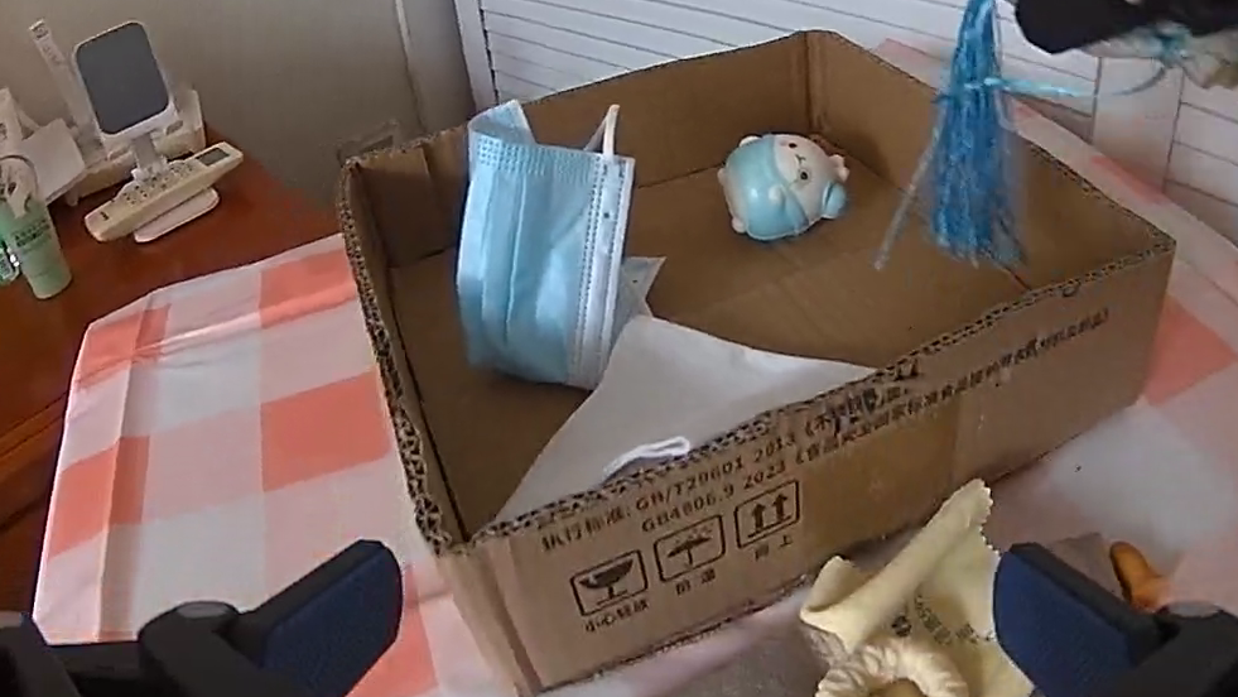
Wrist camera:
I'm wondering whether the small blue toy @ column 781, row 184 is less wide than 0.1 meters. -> Yes
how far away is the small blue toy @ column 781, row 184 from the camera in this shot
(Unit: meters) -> About 0.395 meters
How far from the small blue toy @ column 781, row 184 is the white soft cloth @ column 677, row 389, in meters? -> About 0.119 meters
